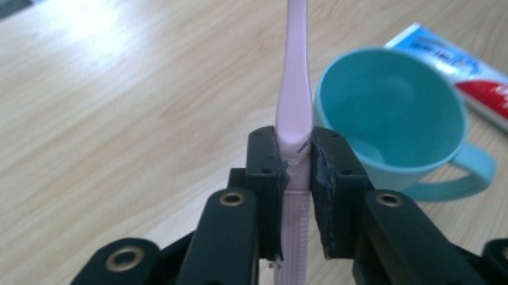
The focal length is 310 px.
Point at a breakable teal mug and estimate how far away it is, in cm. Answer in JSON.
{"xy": [388, 103], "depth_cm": 22.8}
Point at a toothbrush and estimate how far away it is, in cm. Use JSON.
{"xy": [292, 112], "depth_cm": 9.0}
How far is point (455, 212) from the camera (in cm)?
25.5
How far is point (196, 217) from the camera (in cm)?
24.0
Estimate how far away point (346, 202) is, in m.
0.077
